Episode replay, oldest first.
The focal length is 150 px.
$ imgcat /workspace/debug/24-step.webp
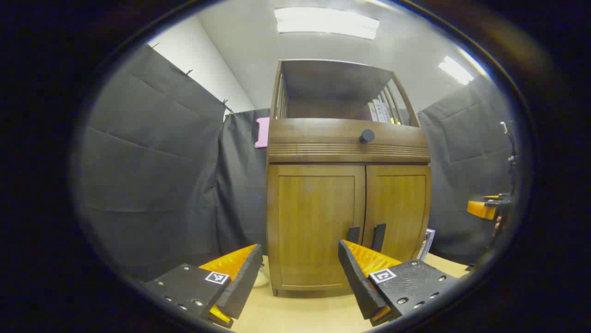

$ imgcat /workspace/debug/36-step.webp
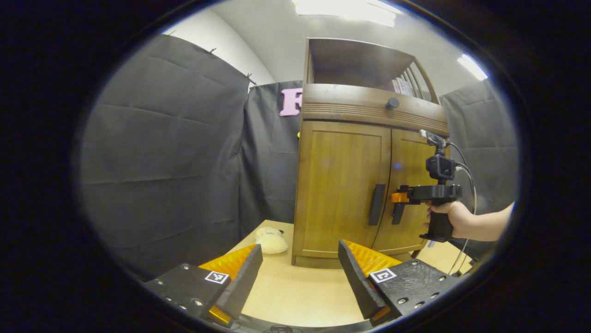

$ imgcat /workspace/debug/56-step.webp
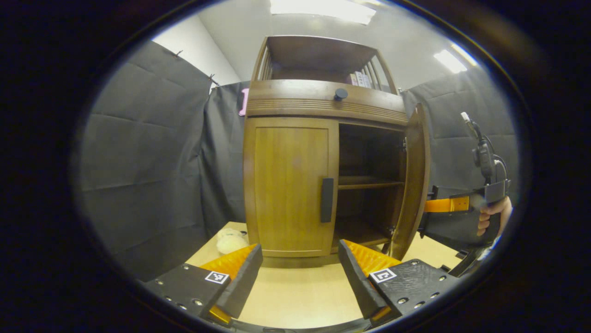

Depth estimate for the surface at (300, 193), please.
0.458 m
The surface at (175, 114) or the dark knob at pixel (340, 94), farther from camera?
the surface at (175, 114)
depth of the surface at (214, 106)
1.226 m
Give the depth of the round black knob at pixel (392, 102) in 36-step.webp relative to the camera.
0.360 m
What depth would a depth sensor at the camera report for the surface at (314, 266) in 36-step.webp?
0.519 m
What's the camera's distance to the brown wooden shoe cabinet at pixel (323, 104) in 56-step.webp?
0.435 m
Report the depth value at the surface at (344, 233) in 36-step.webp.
0.459 m
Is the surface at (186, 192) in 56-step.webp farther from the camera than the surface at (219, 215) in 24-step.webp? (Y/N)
N
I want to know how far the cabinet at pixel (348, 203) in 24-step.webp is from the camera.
0.414 m
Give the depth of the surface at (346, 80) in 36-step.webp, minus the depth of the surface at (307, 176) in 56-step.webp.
0.385 m
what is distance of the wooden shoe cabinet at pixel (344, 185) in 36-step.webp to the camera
0.448 m
